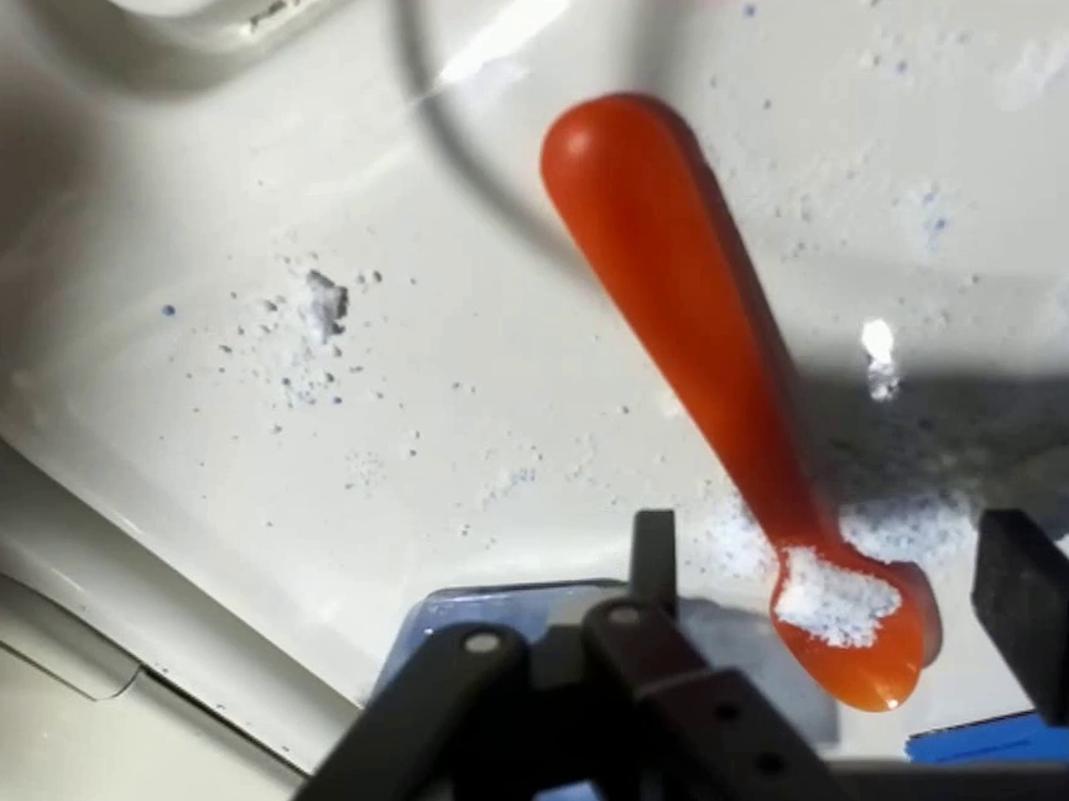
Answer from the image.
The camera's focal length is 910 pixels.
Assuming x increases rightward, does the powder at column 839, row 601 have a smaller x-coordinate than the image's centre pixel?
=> No
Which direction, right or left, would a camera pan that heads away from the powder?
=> Left
